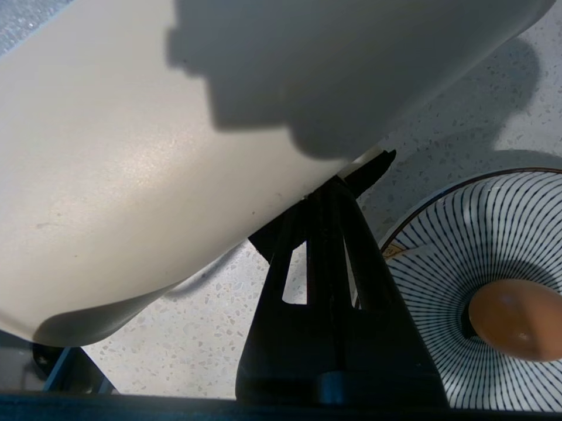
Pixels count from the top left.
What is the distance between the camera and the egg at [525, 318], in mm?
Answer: 189 mm
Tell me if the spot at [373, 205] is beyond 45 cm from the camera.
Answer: no
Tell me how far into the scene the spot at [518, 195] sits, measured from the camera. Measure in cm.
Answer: 20.0 cm
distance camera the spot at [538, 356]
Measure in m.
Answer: 0.191 m
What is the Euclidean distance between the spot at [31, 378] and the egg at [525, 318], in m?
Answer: 1.032 m
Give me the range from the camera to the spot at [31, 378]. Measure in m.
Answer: 0.869 m
